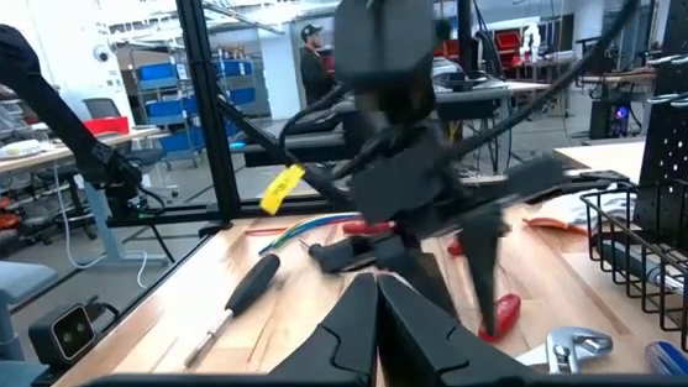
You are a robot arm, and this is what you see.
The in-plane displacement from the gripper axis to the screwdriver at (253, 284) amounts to 11.3 cm left and 18.6 cm down.
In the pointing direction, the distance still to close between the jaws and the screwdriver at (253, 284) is 34.2 cm.
